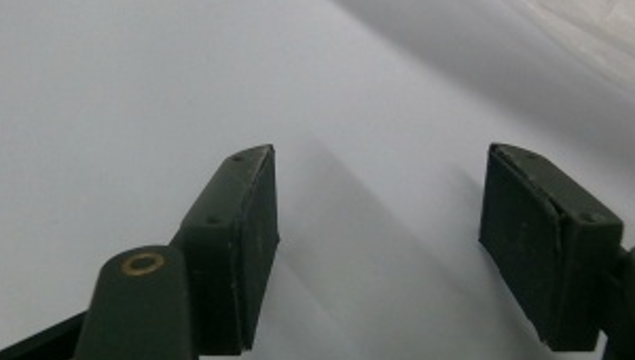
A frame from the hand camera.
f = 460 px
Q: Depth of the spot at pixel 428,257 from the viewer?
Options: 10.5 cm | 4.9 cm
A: 10.5 cm
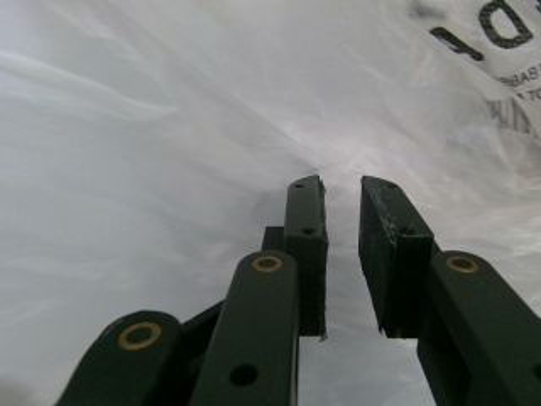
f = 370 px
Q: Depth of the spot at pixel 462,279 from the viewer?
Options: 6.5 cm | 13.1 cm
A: 6.5 cm
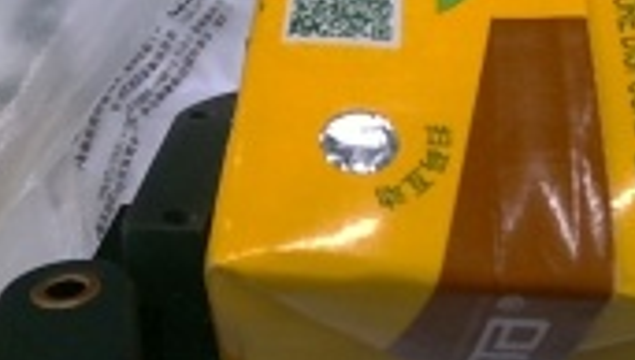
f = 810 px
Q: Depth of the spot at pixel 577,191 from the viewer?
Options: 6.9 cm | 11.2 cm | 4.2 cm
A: 6.9 cm
